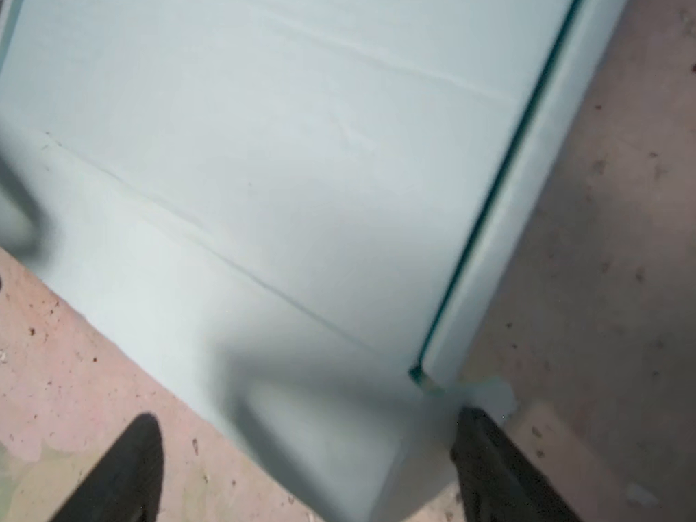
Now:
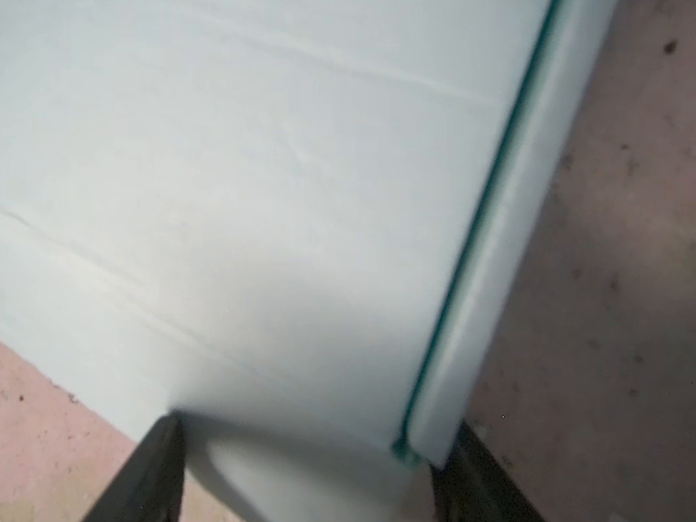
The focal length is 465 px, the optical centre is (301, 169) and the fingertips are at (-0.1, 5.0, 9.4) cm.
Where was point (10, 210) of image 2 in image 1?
[101, 166]
